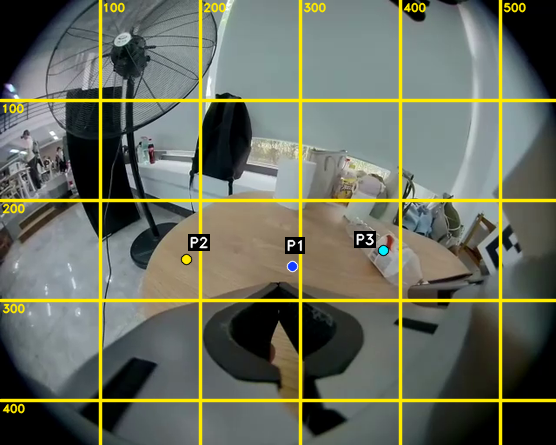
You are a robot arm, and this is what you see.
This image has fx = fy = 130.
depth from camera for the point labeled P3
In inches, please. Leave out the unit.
7.5
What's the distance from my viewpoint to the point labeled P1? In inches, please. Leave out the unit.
7.9
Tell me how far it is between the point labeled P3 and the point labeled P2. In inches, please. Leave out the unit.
12.6
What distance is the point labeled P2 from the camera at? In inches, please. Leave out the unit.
6.8
